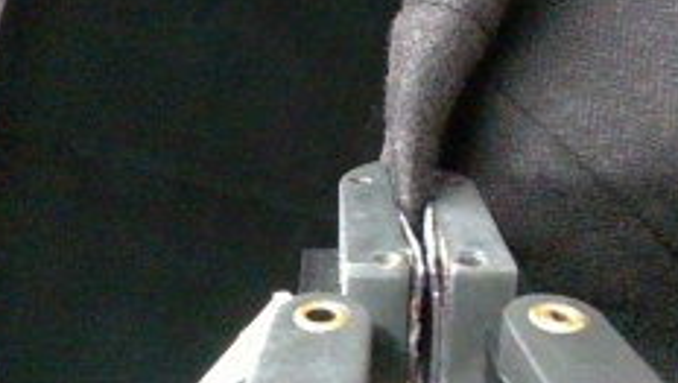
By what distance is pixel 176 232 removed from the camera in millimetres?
1252

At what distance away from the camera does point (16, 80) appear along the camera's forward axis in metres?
1.060

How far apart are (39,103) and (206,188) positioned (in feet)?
1.095

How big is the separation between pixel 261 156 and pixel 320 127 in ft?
0.442

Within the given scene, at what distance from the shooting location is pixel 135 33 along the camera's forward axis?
43.91 inches

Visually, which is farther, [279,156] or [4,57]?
[279,156]

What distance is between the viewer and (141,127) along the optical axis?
116.6cm

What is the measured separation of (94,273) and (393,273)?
1232 millimetres

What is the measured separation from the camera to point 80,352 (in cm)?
124.9

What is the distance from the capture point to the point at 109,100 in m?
1.131

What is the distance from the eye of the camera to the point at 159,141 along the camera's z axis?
1187mm

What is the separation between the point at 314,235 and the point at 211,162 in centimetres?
28.2

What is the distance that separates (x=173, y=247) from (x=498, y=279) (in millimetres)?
1232

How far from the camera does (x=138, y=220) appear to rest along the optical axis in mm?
1216

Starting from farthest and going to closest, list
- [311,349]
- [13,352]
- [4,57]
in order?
[13,352]
[4,57]
[311,349]

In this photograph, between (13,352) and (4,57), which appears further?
(13,352)

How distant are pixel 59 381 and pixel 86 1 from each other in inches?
28.67

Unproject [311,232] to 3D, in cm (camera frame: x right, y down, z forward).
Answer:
(-5.9, 8.7, 136.8)

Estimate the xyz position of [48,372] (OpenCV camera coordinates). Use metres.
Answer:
(-0.563, 0.351, 1.238)

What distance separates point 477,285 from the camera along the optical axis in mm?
81

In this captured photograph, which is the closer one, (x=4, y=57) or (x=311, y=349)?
(x=311, y=349)

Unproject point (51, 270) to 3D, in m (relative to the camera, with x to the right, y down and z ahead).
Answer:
(-0.532, 0.146, 1.180)

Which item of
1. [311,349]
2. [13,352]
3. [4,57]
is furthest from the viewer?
[13,352]
